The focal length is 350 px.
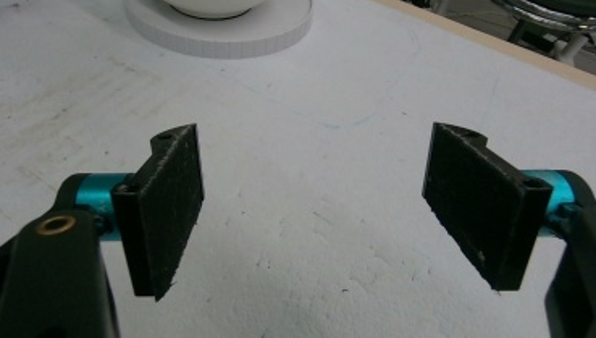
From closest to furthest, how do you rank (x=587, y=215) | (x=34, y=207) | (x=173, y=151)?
(x=587, y=215), (x=173, y=151), (x=34, y=207)

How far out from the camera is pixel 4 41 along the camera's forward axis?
0.247 meters

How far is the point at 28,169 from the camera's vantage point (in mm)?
182

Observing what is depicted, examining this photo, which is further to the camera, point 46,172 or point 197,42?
point 197,42

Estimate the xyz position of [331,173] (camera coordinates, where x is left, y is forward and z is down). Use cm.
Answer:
(-2.0, 21.0, 0.3)

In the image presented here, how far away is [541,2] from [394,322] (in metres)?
0.948

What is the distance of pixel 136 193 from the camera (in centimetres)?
7.4

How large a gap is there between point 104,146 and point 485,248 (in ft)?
0.649

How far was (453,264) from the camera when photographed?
0.181m

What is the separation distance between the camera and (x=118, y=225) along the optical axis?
7.5 cm

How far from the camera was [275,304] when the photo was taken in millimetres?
157

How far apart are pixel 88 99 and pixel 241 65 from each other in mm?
109

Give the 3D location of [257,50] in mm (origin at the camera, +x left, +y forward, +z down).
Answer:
(32, 275, -93)

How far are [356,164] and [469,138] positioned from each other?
0.119 m

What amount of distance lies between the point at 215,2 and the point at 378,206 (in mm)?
188

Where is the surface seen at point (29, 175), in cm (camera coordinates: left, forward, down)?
(14.3, 18.0, 0.3)

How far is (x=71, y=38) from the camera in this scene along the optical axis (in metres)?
0.260

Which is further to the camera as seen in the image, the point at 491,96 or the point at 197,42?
the point at 491,96

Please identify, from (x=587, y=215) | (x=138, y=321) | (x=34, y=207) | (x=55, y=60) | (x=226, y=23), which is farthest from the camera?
(x=226, y=23)

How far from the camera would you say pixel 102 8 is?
292mm

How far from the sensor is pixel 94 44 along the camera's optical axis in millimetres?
259

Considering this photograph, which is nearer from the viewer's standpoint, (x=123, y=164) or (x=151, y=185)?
(x=151, y=185)

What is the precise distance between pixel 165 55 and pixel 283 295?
199 mm
